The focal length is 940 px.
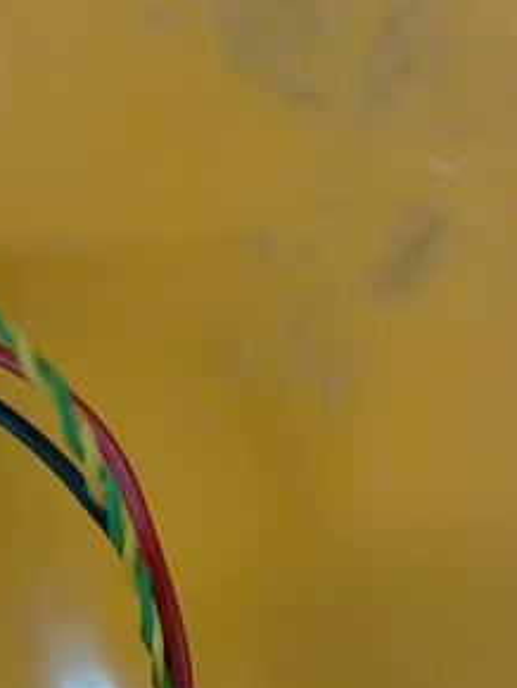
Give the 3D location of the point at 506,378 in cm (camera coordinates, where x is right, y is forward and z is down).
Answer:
(2.8, 11.0, 0.4)

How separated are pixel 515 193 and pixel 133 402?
1.89 inches

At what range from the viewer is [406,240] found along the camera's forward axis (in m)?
0.104

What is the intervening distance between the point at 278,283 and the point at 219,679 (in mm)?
53

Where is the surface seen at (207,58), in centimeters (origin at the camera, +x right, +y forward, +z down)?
(-0.5, 9.7, -2.9)

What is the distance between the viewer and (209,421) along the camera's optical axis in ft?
0.357

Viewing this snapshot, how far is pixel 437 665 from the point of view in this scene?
12.2cm

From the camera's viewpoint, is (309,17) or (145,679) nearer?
(309,17)

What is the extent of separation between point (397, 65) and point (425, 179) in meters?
0.012

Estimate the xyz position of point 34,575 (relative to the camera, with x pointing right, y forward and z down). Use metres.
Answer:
(-0.028, 0.113, 0.029)

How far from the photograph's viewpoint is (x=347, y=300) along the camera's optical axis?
0.106m

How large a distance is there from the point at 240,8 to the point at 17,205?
0.101 ft

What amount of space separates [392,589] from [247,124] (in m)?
0.060

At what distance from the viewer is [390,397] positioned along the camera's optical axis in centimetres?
11.0

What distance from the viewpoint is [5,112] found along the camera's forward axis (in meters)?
0.096

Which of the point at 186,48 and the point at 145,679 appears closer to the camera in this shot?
the point at 186,48

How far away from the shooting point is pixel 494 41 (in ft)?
0.324

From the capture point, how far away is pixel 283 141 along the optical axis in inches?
3.93

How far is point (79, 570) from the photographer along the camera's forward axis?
114mm
